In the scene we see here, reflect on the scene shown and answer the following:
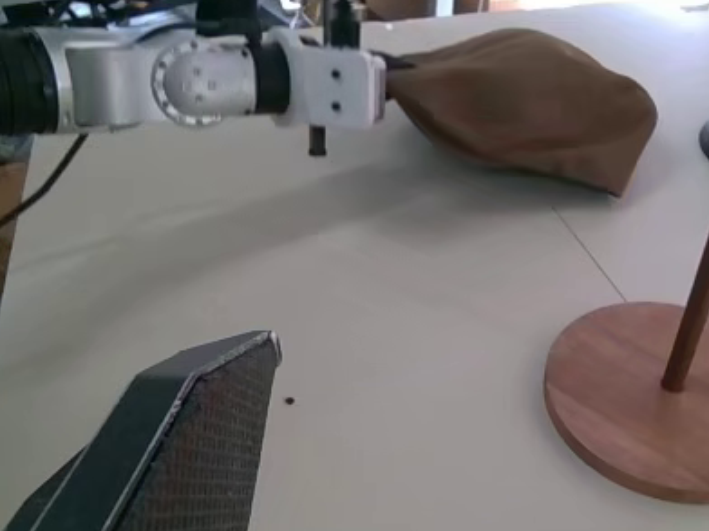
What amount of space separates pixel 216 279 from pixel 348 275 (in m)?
0.088

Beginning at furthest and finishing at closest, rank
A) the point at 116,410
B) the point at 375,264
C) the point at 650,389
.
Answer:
the point at 375,264 > the point at 650,389 > the point at 116,410

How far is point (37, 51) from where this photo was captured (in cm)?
40.5

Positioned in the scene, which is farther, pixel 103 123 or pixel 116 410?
pixel 103 123

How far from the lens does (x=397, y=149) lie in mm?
617

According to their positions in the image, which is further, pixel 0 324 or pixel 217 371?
pixel 0 324

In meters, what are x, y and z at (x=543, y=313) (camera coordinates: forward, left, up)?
(0.451, -0.122, -0.031)

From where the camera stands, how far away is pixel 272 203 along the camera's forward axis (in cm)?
55.9

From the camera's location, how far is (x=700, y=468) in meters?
0.342

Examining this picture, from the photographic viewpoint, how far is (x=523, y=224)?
1.735ft

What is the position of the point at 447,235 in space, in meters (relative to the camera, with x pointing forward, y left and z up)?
(0.520, -0.069, 0.022)

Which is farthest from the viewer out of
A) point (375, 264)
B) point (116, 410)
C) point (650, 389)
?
point (375, 264)

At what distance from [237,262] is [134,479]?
441mm

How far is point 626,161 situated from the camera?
0.540 meters

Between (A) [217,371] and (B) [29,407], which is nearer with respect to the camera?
(A) [217,371]

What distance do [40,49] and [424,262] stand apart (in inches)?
10.20

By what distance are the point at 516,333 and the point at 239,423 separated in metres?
0.368

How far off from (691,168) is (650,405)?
29.0 cm

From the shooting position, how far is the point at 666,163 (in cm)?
59.5

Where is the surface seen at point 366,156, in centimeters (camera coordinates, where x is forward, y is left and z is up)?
(61.1, -1.1, 9.1)

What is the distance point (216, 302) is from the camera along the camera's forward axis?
0.469m

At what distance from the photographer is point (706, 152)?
599 mm

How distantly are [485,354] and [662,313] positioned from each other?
119 mm
